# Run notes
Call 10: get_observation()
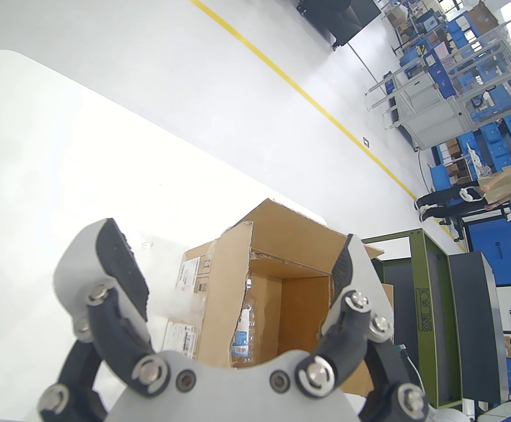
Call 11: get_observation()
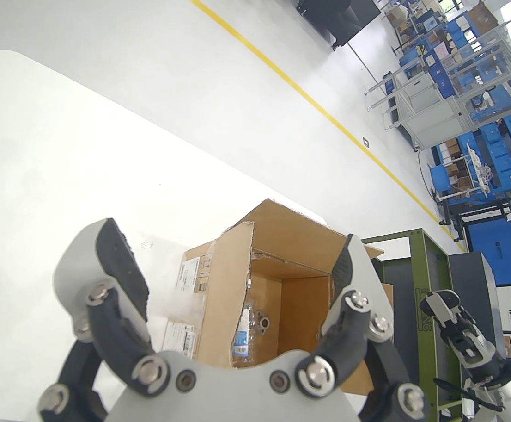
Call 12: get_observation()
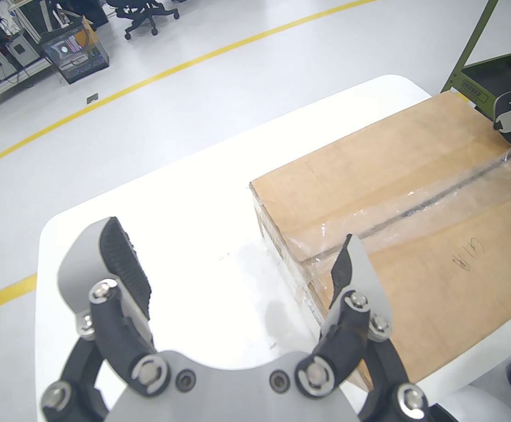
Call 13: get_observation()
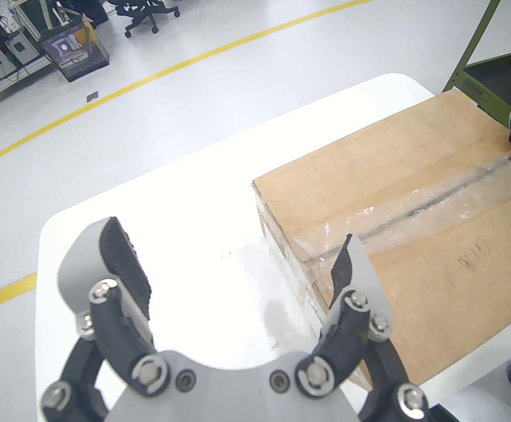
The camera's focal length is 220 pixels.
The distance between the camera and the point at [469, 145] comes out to 265 mm.
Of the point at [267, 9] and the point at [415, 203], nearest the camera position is the point at [415, 203].
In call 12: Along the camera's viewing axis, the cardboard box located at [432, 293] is 194 mm out.
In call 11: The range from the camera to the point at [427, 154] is 4715 mm.
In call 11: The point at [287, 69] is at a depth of 2216 mm.
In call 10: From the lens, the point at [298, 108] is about 2136 mm away.
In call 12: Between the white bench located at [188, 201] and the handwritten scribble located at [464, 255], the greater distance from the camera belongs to the white bench.
